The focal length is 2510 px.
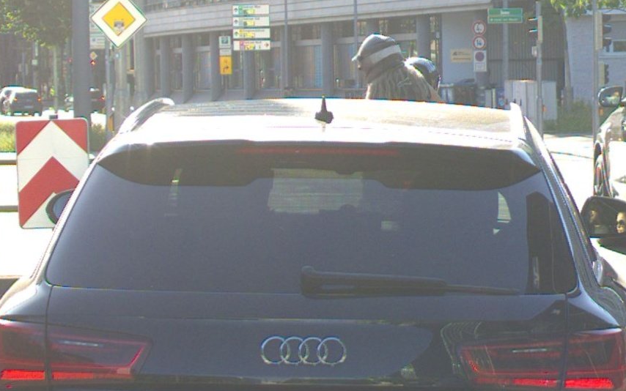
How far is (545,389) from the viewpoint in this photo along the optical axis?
19.5 ft

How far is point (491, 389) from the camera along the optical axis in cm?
597

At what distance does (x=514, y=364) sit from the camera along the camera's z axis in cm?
593

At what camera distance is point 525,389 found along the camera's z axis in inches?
232
